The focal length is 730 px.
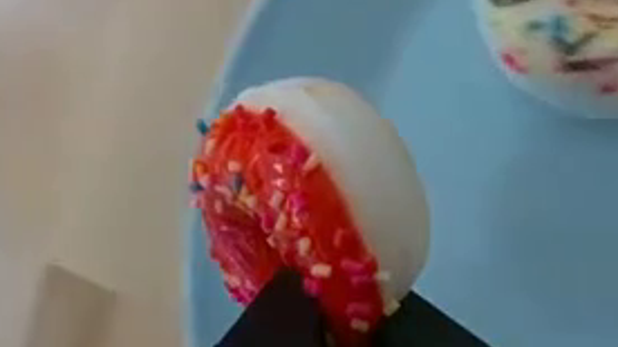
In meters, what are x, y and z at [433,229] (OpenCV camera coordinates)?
(0.026, 0.012, 0.155)

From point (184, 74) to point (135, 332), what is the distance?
0.068m

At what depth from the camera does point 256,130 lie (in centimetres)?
10.5

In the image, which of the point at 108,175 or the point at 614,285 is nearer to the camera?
the point at 614,285

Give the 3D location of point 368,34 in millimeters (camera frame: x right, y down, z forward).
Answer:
(13, -30, 160)

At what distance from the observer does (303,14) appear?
0.165 m

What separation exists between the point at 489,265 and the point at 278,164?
6.8 centimetres

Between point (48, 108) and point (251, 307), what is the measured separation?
0.445ft

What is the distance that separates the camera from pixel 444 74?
0.509 feet

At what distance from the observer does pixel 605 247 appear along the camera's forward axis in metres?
0.143

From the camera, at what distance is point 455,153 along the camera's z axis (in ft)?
0.506

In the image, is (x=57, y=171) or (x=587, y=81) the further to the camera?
(x=57, y=171)

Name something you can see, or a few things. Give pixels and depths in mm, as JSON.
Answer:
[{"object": "reddish sprinkled mini donut", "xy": [307, 198], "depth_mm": 96}]

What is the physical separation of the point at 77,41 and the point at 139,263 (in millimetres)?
65

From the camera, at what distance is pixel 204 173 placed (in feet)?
0.379

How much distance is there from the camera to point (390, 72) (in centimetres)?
15.8

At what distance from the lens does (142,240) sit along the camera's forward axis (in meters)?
0.187
